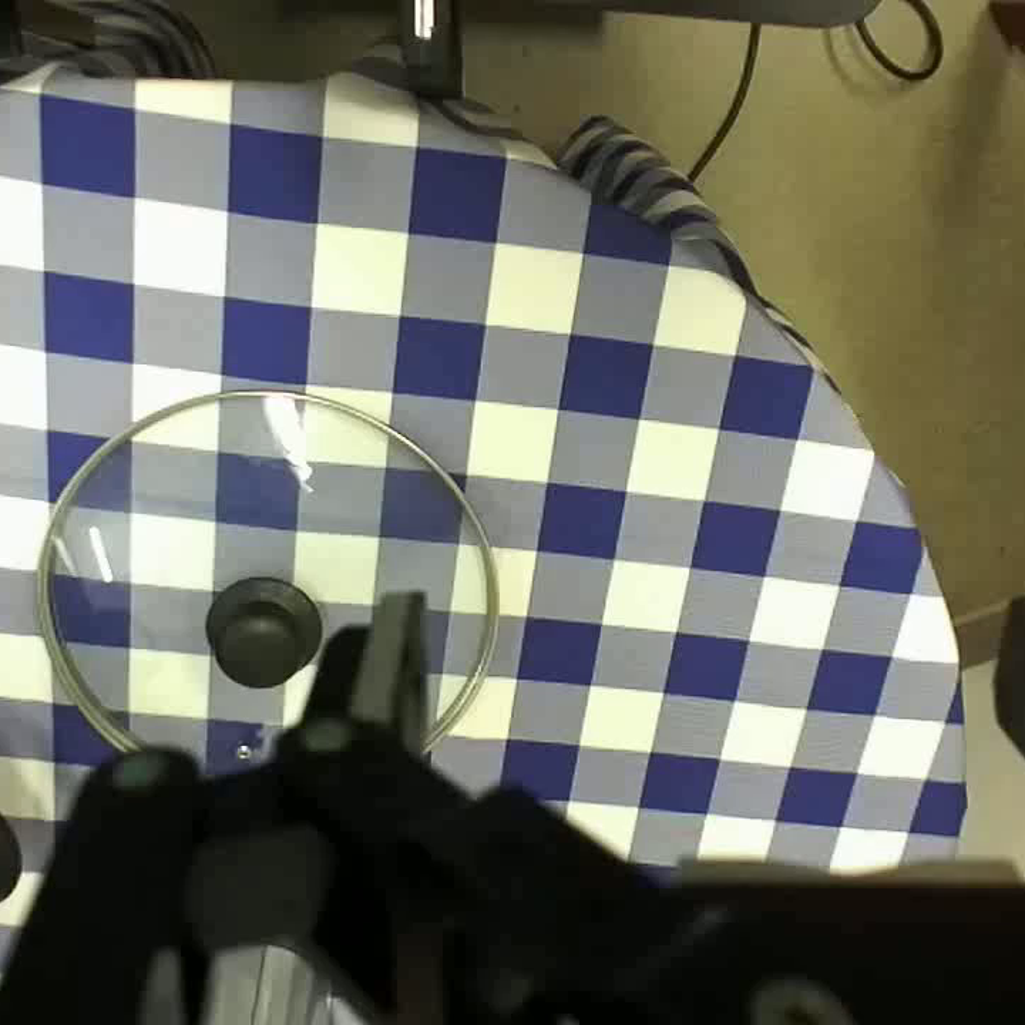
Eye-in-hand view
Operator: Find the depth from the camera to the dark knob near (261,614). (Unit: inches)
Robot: ~20.6in
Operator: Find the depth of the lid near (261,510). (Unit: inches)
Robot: ~21.9in
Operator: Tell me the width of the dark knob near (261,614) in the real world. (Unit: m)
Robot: ~0.055m
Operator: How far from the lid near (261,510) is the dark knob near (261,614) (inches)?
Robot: ~2.5in
